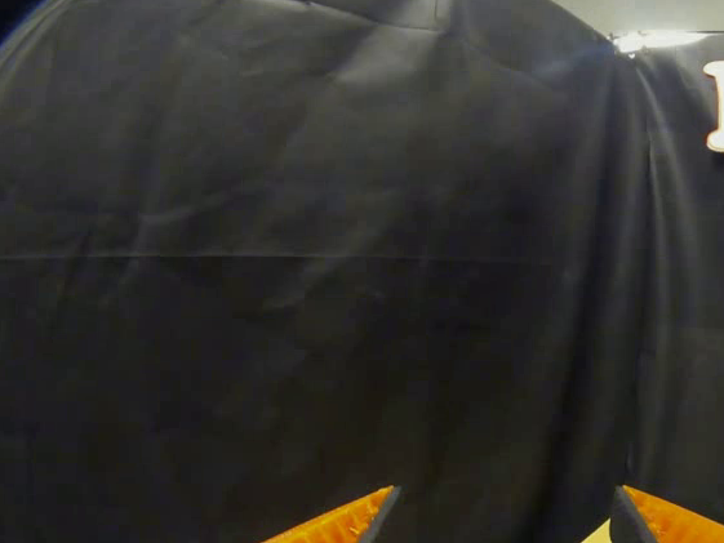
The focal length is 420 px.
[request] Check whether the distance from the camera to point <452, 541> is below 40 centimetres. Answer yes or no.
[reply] No.
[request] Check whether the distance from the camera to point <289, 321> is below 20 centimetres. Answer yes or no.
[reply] No.
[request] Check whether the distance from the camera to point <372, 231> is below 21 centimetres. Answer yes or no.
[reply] No.
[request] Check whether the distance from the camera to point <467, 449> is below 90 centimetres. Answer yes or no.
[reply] Yes.
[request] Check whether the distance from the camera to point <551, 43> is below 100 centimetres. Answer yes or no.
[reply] Yes.
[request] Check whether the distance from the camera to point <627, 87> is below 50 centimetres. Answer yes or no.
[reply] No.
